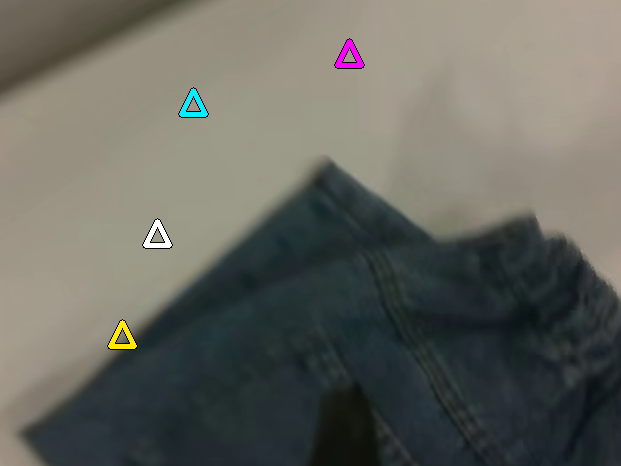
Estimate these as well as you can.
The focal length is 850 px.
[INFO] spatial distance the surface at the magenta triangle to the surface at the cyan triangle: 10.0 cm.
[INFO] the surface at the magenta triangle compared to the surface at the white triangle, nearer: The surface at the white triangle.
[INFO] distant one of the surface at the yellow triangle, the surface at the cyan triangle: The surface at the cyan triangle.
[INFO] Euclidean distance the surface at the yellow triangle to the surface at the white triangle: 5.7 cm.
